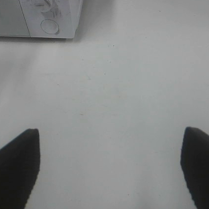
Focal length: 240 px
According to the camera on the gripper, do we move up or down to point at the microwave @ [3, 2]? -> Up
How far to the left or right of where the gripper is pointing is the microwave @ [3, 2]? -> Left 7.5 inches
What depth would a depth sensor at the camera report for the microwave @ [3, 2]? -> 18.1 inches
